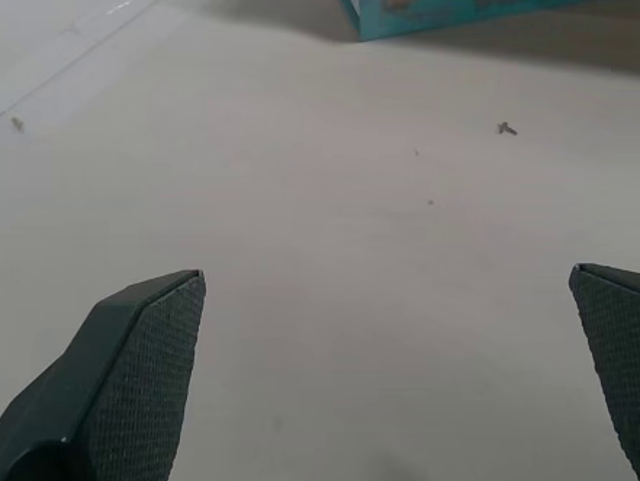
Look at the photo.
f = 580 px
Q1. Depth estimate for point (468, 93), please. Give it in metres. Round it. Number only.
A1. 0.22

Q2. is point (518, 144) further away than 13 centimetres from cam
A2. yes

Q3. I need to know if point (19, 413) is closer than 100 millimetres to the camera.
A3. yes

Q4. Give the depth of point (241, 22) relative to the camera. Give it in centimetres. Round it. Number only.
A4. 27

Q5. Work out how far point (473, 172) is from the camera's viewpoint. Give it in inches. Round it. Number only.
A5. 8

